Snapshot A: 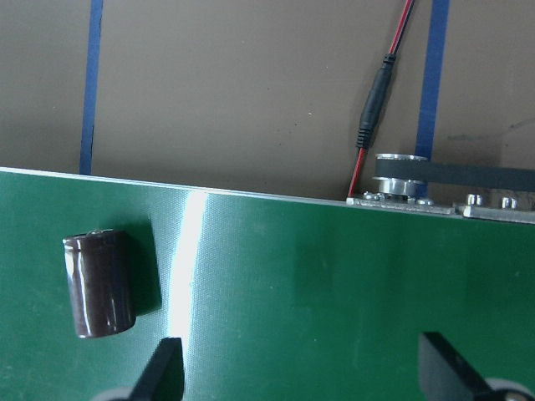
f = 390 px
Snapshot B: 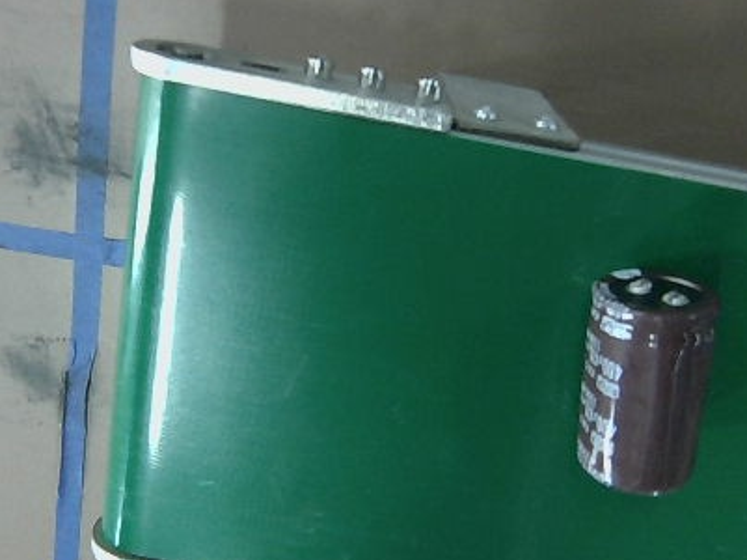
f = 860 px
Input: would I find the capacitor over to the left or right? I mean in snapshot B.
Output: Right.
